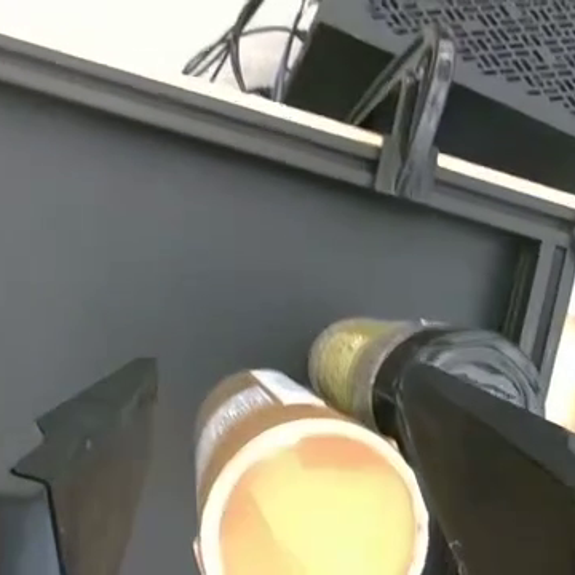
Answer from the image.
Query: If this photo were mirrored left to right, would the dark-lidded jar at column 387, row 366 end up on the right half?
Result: no
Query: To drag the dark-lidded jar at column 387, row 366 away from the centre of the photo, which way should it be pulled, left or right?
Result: right
